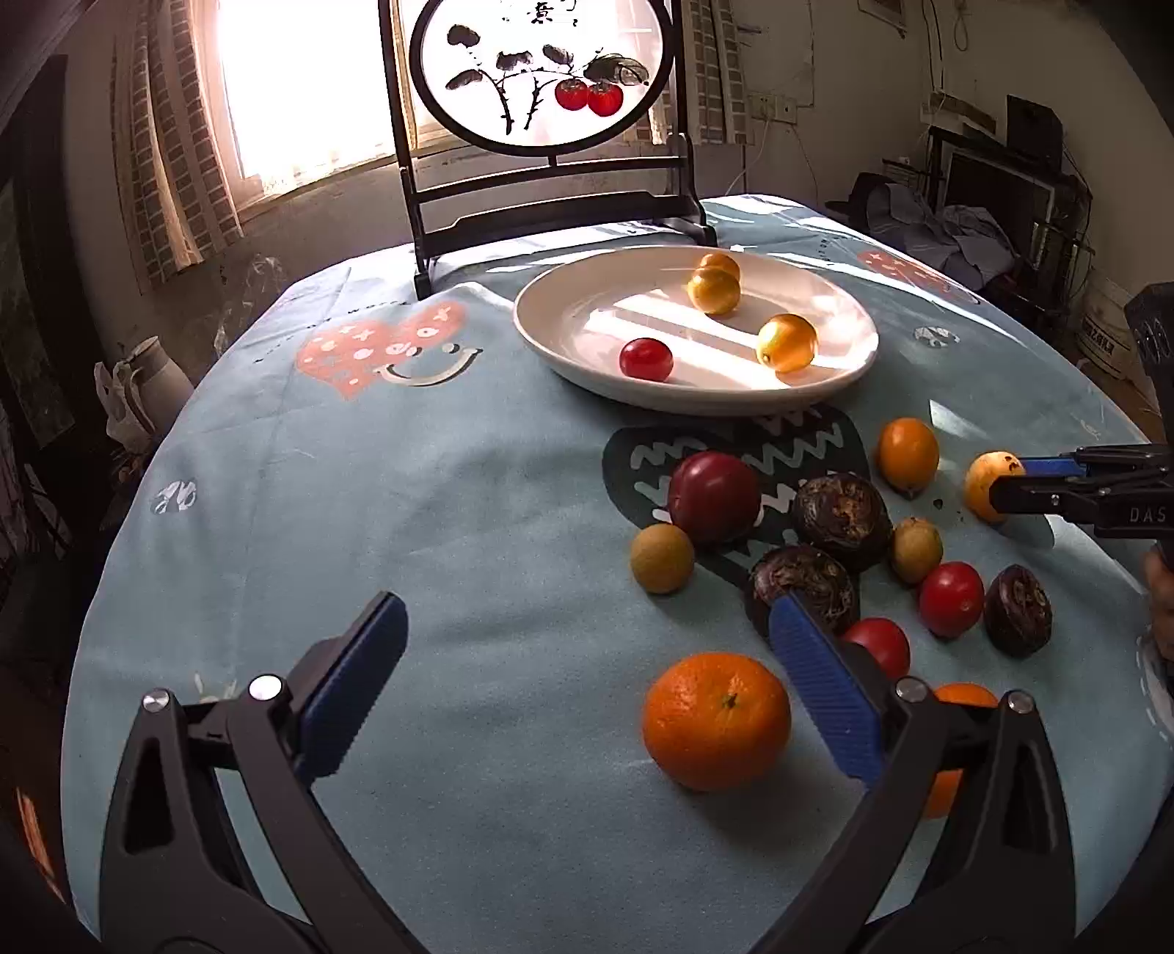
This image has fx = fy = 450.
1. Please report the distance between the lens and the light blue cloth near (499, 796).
About 11.5 cm.
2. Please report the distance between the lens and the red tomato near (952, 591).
About 12.4 cm.
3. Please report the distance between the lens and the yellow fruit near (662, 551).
About 16.2 cm.
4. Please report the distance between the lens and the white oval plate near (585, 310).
About 34.2 cm.
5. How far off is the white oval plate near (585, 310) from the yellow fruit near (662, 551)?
About 23.9 cm.
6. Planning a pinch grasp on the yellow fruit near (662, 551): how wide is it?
About 2.4 cm.
